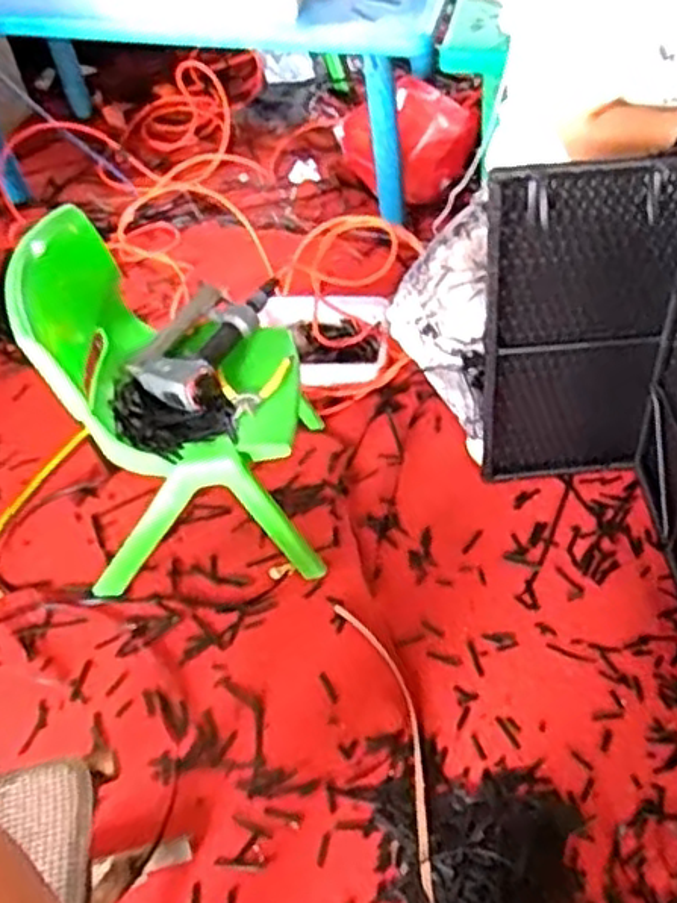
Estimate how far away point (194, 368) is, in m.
1.36
